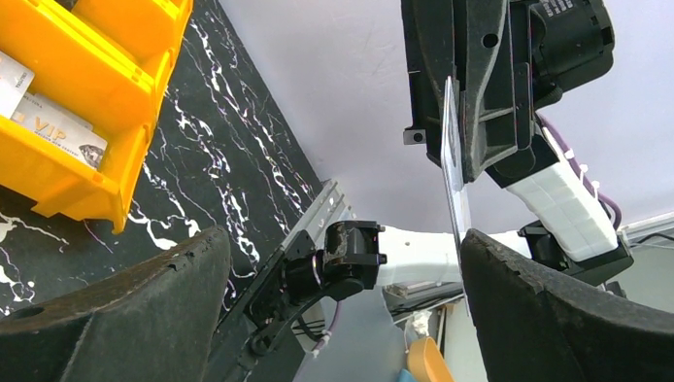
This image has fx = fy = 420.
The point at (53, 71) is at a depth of 0.36 metres.
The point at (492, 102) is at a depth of 0.24 metres.
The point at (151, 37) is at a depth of 0.47 metres.
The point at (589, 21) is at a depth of 0.28 metres.
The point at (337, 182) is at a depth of 0.83 metres.
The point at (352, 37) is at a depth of 0.70 metres.
